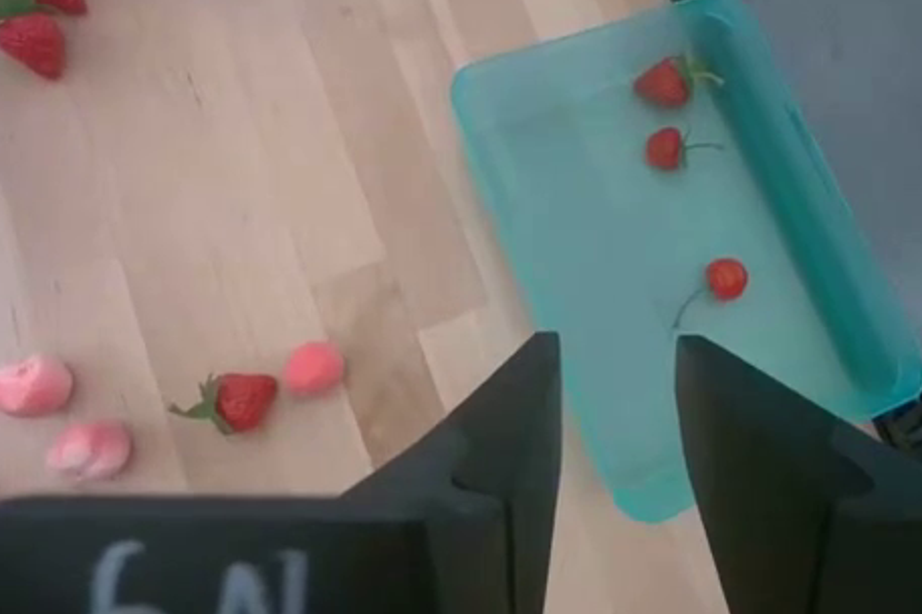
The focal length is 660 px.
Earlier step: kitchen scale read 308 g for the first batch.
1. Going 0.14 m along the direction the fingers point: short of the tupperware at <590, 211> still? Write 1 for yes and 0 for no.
1
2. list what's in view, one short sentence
Red strawberries and other small red and pink fruit-like pieces, a teal tray, a light tabletop, a gray surface and black gripper fingers.
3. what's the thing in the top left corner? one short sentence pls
It's red strawberries with a bit of green leaf, partly cut off by the frame.
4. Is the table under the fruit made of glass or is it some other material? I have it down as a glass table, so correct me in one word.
Wood
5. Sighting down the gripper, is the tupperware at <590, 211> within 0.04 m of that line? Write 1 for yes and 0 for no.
0
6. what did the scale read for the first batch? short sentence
The scale read 308 g for the first batch.
